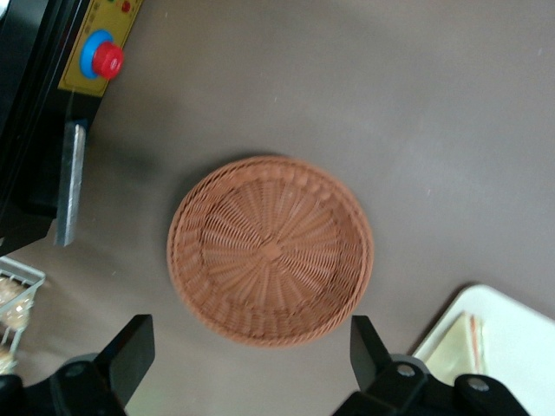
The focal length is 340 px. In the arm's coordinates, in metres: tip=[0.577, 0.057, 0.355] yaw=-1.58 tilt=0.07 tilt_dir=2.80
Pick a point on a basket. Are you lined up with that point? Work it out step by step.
Basket: pixel (270, 250)
Spot straight below the gripper: (275, 194)
Error right in the image ≈ -0.009 m
Error up in the image ≈ -0.086 m
Image right, in the arm's axes = (cos(yaw), sin(yaw)) = (cos(-1.58), sin(-1.58)) = (-0.009, -1.000)
Image up, in the arm's axes = (-sin(yaw), cos(yaw)) = (1.000, -0.009)
Move = error right × image right + error up × image up = -0.009 × (-0.009, -1.000) + (-0.086) × (1.000, -0.009) = (-0.086, 0.010) m
Goal = tip + move = (0.577, 0.057) + (-0.086, 0.010) = (0.491, 0.067) m
Length of the move = √((-0.086)² + 0.010²) = 0.087 m
Lined up (within 0.02 m)? 0.087 ≥ 0.02, so no
